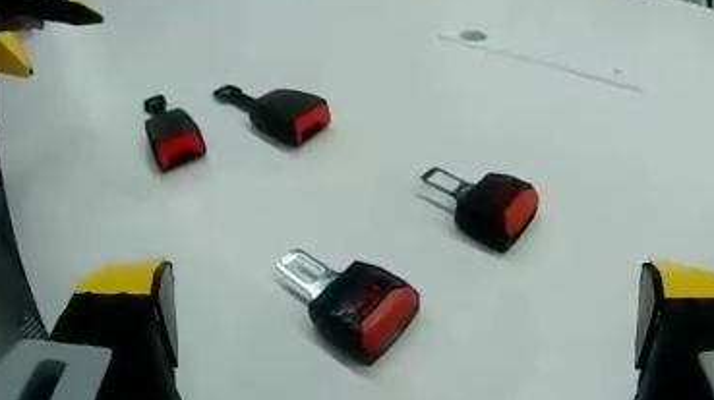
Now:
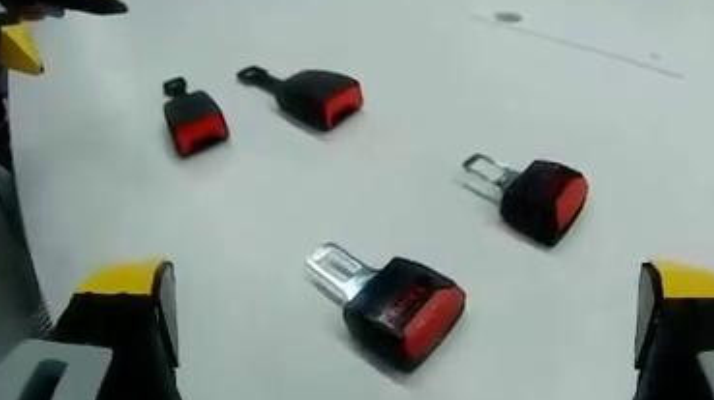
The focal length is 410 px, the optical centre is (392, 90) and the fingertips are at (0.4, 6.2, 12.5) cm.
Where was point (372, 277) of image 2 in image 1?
[334, 279]
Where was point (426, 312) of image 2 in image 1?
[382, 309]
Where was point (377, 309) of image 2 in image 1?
[338, 306]
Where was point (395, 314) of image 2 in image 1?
[353, 310]
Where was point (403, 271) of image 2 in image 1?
[362, 273]
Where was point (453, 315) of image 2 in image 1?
[408, 313]
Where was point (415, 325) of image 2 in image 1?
[371, 321]
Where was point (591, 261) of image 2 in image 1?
[542, 266]
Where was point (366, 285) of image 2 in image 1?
[329, 285]
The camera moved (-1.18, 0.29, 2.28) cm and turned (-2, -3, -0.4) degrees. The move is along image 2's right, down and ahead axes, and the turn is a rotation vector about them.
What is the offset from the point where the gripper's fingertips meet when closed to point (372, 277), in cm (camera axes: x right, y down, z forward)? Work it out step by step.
Same point in image 1: (334, 279)
Lens distortion: too large to triangulate
Depth by eye ≈ 20.1 cm
Right of the camera ≈ -1.0 cm
Down from the camera ≈ 9.9 cm
From the fingertips = (right, down, depth) - fingertips = (-1.0, 9.9, 20.1) - (0.4, 6.2, 12.5) = (-1.4, 3.7, 7.6) cm
Between the fingers? no
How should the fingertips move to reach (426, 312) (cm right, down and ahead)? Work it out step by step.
Same point in image 1: (382, 309)
Lens distortion: too large to triangulate
Depth by eye ≈ 17.6 cm
Right of the camera ≈ 1.7 cm
Down from the camera ≈ 10.7 cm
From the fingertips = (right, down, depth) - fingertips = (1.7, 10.7, 17.6) - (0.4, 6.2, 12.5) = (1.3, 4.5, 5.1) cm
Between the fingers? no
